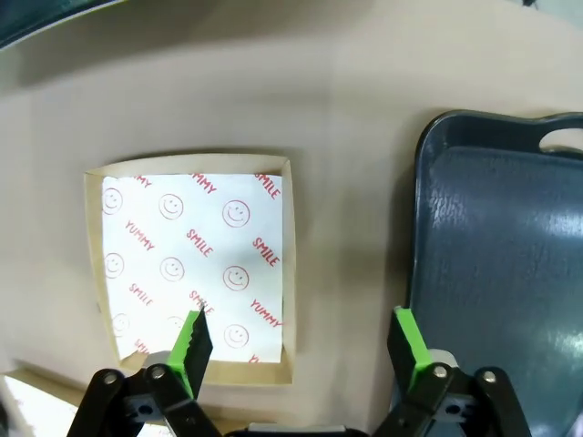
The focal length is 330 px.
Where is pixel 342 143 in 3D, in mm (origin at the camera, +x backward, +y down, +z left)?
(-193, -49, -28)

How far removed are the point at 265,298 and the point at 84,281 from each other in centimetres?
14.6

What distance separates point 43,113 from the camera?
0.194m

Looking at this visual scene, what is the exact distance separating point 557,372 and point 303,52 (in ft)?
1.140

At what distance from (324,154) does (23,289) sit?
29.1 centimetres

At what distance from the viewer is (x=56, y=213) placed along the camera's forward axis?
8.28 inches

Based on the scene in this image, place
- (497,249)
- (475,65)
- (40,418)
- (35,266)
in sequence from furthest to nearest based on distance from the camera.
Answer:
1. (40,418)
2. (35,266)
3. (497,249)
4. (475,65)

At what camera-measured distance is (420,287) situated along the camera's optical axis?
0.206 meters

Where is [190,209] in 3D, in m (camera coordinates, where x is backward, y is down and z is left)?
(-0.204, -0.010, 0.067)

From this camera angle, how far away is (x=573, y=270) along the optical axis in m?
0.200

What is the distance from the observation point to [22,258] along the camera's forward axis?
221 millimetres

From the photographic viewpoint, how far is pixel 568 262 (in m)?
0.199

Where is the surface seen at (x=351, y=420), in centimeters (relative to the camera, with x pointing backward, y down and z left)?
(-23.5, 15.8, -4.5)

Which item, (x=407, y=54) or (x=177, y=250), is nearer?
(x=407, y=54)

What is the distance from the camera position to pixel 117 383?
81 mm

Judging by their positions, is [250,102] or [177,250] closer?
[250,102]

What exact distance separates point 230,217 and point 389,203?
0.099m

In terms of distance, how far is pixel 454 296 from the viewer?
207 millimetres

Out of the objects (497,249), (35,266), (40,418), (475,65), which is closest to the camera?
(475,65)

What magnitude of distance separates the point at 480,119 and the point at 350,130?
0.079m

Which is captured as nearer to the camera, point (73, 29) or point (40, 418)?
point (73, 29)

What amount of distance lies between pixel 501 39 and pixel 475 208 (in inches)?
4.82

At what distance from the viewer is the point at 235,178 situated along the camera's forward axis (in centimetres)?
19.9
